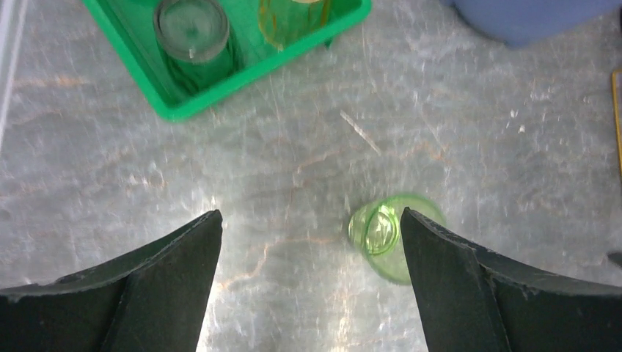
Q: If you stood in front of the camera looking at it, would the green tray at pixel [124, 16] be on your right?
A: yes
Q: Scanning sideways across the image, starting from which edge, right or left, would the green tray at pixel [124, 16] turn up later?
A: right
